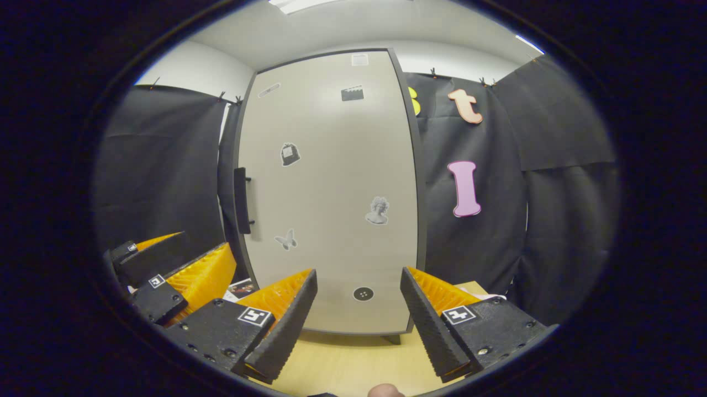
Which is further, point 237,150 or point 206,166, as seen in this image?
point 206,166

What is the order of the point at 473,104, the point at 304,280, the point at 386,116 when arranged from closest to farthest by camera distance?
the point at 304,280 → the point at 386,116 → the point at 473,104

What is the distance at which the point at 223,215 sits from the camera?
976 millimetres

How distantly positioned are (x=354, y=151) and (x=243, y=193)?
9.53 inches

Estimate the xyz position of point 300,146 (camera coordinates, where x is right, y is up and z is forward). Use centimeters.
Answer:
(-10.4, 12.2, 31.4)

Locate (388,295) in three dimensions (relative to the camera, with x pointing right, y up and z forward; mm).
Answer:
(71, -219, 317)

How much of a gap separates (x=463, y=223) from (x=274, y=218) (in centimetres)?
90.5

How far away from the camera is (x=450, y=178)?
0.837 metres

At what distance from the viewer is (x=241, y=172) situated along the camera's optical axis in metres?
0.308

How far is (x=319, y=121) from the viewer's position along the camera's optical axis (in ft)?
1.009

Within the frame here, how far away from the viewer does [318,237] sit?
322 millimetres

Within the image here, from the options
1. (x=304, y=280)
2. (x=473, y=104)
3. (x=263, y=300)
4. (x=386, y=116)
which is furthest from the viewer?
(x=473, y=104)

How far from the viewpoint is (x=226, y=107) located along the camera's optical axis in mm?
985

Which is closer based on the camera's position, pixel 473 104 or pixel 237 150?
pixel 237 150

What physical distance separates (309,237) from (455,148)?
91.2 centimetres

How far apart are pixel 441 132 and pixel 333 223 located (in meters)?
0.884

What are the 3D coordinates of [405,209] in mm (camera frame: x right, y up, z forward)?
(90, -13, 305)

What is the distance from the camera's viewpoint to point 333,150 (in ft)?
1.013

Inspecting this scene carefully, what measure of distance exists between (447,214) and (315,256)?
778mm

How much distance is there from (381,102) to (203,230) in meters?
1.231

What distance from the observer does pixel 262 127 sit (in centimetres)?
32.1

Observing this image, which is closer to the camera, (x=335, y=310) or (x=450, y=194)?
(x=335, y=310)

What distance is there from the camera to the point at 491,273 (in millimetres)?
731
